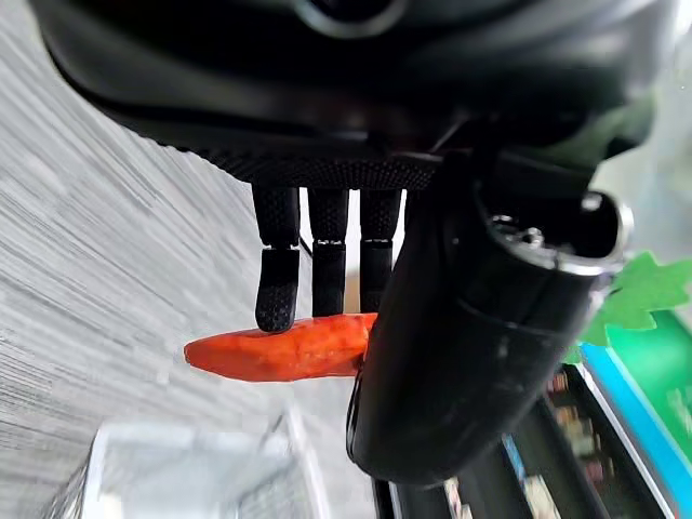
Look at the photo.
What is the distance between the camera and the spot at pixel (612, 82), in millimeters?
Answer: 67 millimeters
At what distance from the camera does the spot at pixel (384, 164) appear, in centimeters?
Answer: 7.0 centimeters
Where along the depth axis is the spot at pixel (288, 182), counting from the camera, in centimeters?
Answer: 9.4 centimeters
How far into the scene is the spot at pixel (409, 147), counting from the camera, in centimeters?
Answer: 5.8 centimeters
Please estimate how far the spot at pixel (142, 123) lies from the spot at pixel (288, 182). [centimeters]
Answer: 3.6 centimeters
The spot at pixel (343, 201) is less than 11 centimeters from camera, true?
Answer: No
